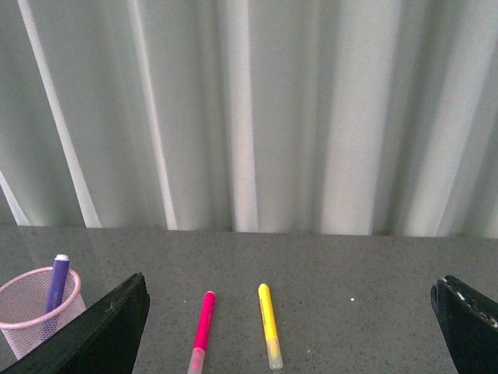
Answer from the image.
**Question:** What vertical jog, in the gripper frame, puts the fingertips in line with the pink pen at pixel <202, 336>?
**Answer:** down 28.3 cm

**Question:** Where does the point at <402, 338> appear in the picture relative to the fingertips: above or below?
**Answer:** below

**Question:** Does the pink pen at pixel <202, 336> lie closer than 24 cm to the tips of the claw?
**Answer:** nope

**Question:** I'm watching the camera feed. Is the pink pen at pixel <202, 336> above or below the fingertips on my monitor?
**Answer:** below

